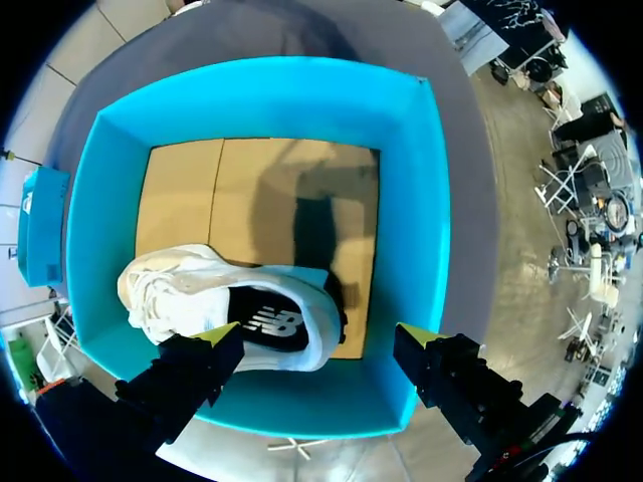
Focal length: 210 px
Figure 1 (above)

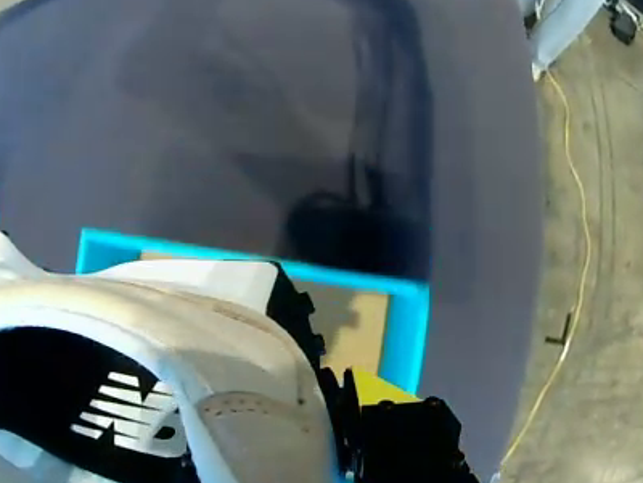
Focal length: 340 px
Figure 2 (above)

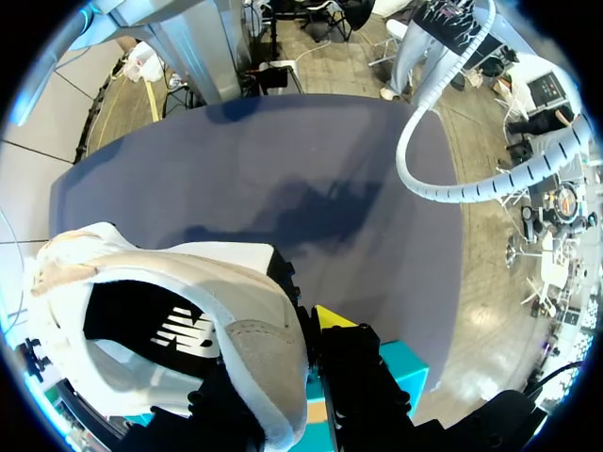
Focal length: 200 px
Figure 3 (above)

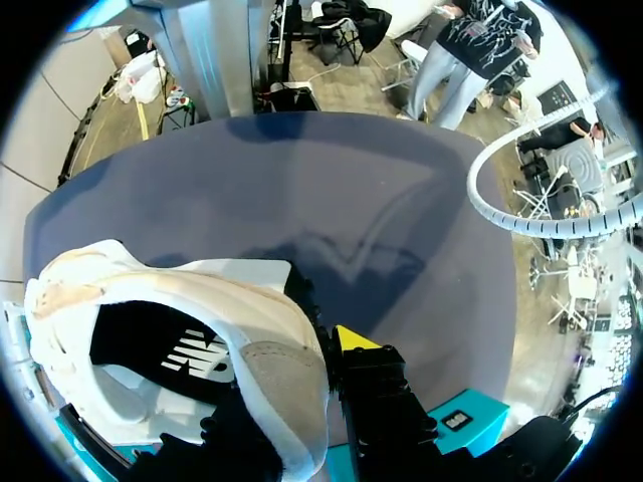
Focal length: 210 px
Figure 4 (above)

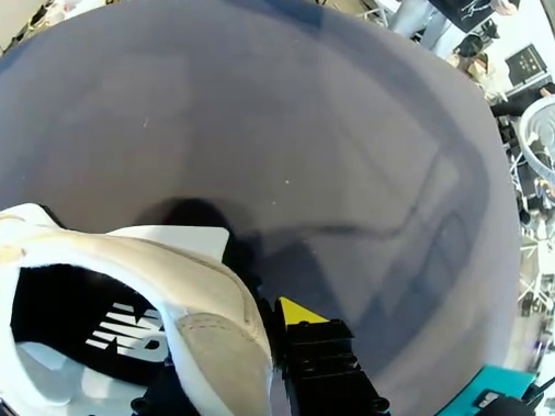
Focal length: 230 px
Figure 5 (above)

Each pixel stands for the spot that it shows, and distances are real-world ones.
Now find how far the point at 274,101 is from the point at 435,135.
around 224 mm
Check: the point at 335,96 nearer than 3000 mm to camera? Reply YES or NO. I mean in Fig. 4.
YES
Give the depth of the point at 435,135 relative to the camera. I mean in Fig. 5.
around 247 mm
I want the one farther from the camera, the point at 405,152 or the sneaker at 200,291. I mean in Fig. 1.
the point at 405,152
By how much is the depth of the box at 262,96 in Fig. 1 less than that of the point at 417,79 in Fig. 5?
99 mm
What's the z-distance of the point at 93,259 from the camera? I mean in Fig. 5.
around 65 mm
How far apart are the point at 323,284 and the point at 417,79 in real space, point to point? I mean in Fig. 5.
around 323 mm
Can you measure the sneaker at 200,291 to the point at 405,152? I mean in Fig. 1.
around 215 mm
